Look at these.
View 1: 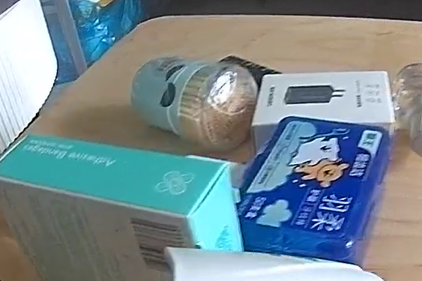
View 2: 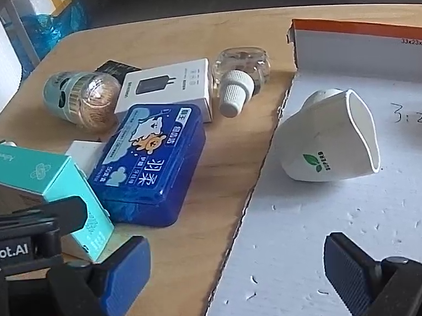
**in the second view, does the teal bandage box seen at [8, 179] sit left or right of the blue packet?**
Left

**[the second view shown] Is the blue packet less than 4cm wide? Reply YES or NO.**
NO

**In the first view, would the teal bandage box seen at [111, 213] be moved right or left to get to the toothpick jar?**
Right

